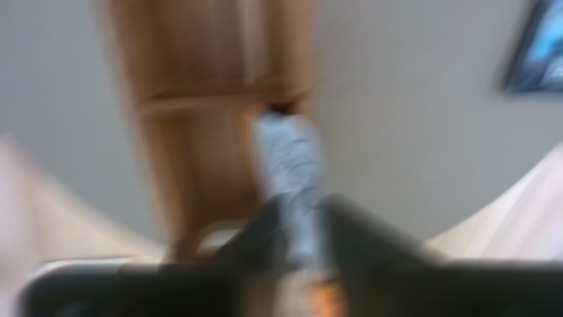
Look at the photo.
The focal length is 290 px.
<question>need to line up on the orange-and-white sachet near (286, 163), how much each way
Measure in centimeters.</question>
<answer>left 0.8cm and up 1.6cm</answer>
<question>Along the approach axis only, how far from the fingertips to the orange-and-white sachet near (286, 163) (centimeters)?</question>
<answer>0.6cm</answer>
